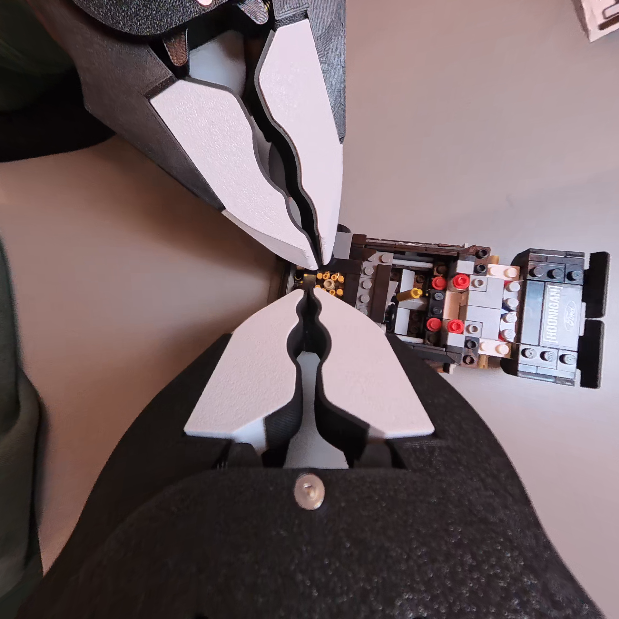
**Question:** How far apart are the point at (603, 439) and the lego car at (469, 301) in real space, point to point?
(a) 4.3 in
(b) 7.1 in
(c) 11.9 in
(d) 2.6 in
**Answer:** (a) 4.3 in

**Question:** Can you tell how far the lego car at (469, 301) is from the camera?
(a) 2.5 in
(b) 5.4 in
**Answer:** (b) 5.4 in

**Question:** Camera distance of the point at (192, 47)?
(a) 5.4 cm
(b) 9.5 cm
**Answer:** (b) 9.5 cm

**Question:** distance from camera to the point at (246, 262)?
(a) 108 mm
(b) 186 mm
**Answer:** (b) 186 mm

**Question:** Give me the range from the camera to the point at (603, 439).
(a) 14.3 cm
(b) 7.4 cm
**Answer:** (a) 14.3 cm

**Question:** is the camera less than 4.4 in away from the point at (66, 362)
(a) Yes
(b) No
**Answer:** (b) No

